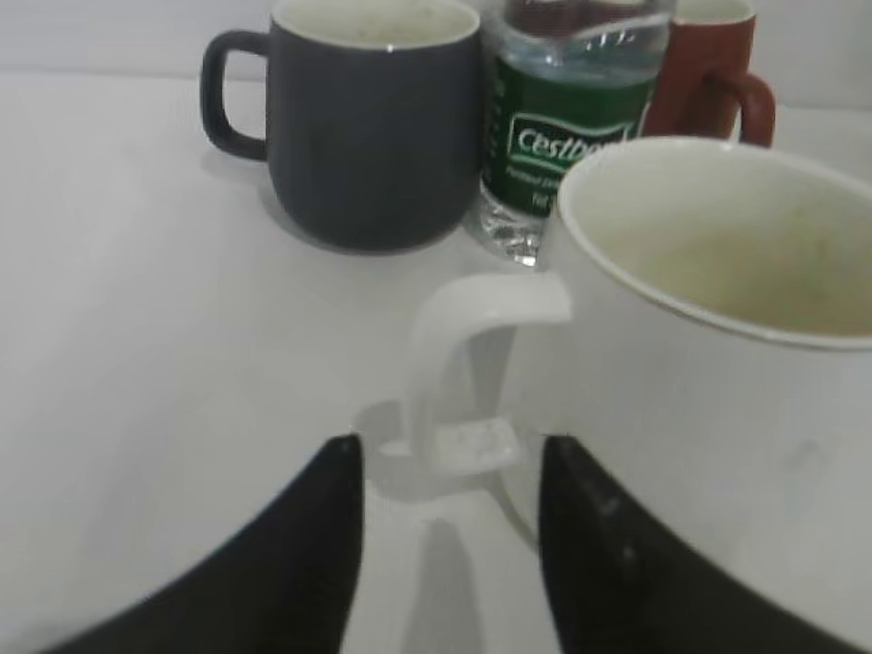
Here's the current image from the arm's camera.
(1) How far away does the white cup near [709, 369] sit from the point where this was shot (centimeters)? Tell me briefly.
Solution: Around 11.8 cm.
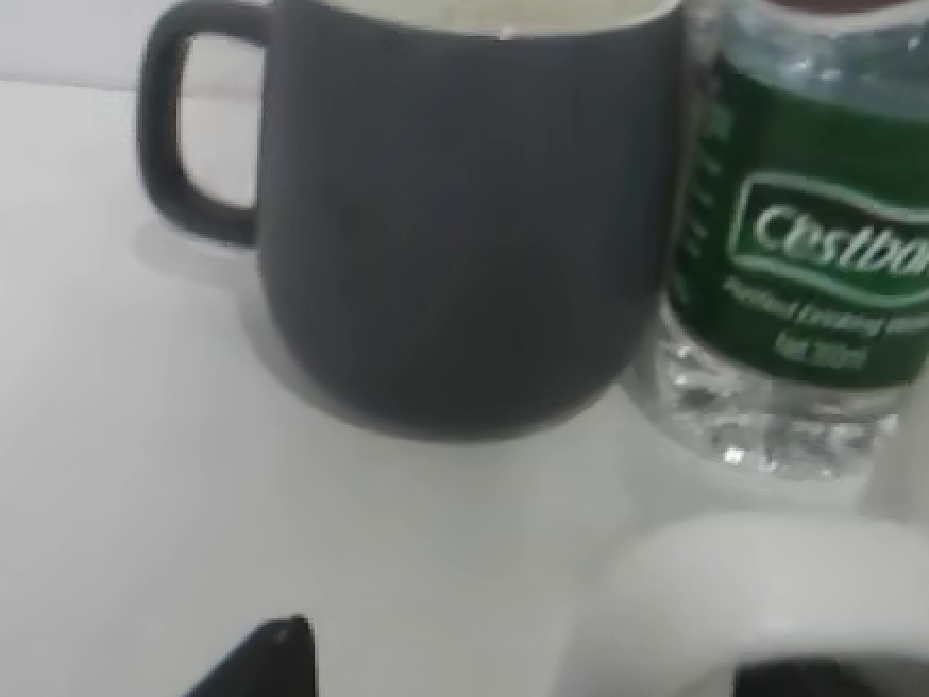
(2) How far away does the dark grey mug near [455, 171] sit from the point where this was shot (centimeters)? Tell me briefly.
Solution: Around 18.1 cm.
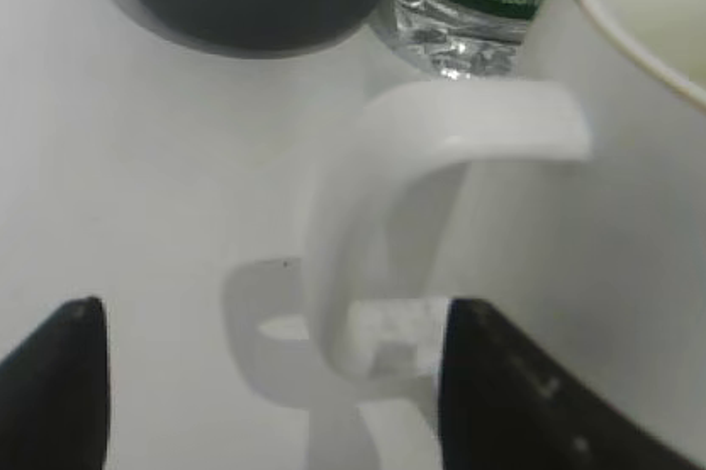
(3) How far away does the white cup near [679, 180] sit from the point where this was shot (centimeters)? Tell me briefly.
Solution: Around 9.9 cm.
